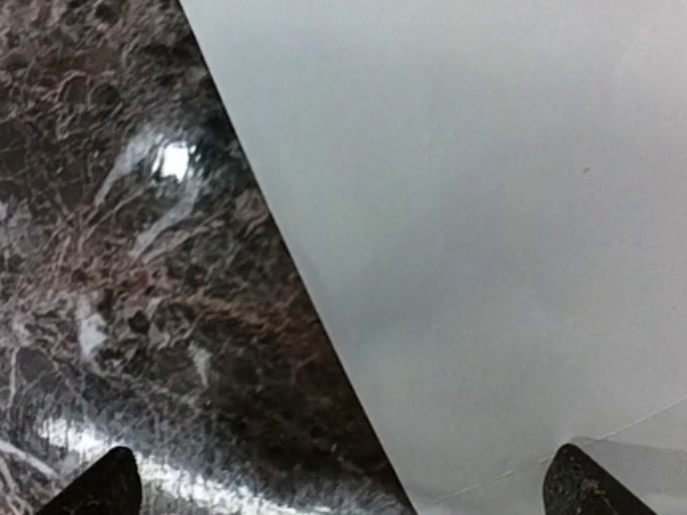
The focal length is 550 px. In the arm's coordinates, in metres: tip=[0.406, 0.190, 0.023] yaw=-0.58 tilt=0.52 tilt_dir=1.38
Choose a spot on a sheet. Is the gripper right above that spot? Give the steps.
Sheet: at (537, 70)
Spot straight below the gripper: (354, 458)
Offset right in the picture ≈ 0.037 m
Offset up in the picture ≈ 0.077 m
Picture right, in the arm's axes = (cos(yaw), sin(yaw)) = (cos(-0.58), sin(-0.58)) = (0.836, -0.548)
Picture up, in the arm's axes = (-sin(yaw), cos(yaw)) = (0.548, 0.836)
Move = offset right · picture right + offset up · picture up = 0.037 · (0.836, -0.548) + 0.077 · (0.548, 0.836) = (0.073, 0.044) m
New position = tip + move = (0.406, 0.190) + (0.073, 0.044) = (0.479, 0.234) m
Distance to move = √(0.073² + 0.044²) = 0.085 m
Lined up (within 0.02 m)? 0.085 ≥ 0.02, so no
